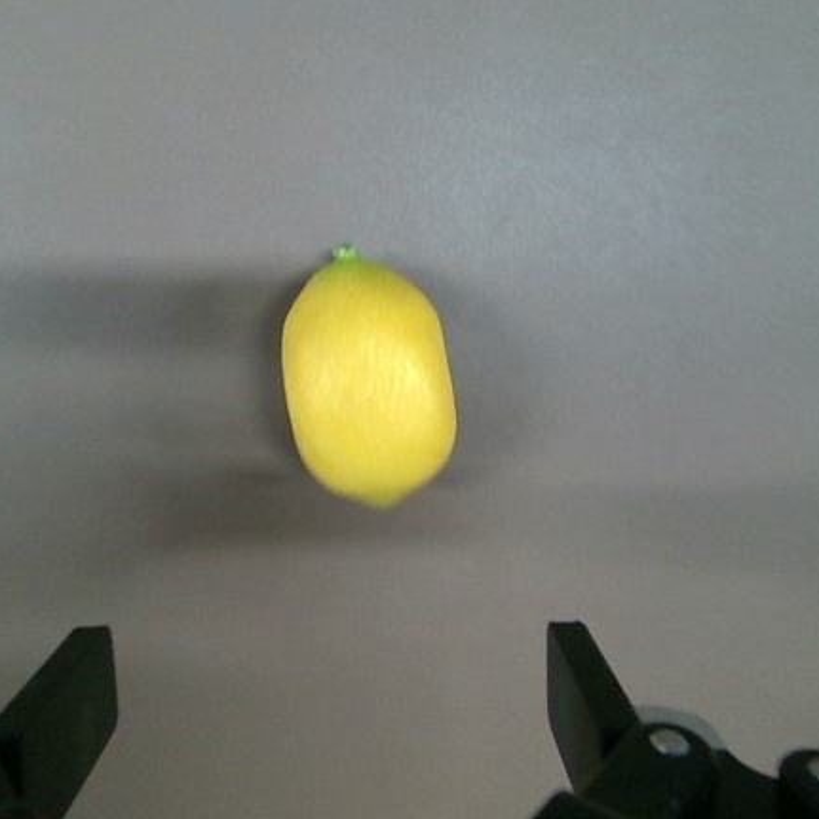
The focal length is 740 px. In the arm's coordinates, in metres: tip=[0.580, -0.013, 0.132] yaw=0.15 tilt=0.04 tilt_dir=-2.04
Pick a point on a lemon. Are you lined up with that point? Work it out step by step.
Lemon: pixel (365, 354)
Where the gripper would land: (353, 494)
Offset right in the picture ~ 0.006 m
Offset up in the picture ~ 0.051 m
Picture right, in the arm's axes = (cos(yaw), sin(yaw)) = (cos(0.15), sin(0.15)) = (0.989, 0.149)
Picture up, in the arm's axes = (-sin(yaw), cos(yaw)) = (-0.149, 0.989)
Move = offset right * picture right + offset up * picture up = 0.006 * (0.989, 0.149) + 0.051 * (-0.149, 0.989) = (-0.002, 0.051) m
New position = tip + move = (0.580, -0.013) + (-0.002, 0.051) = (0.578, 0.038) m
Length of the move = sqrt((-0.002)**2 + 0.051**2) = 0.051 m
Lined up (within 0.02 m)? 0.051 >= 0.02, so no
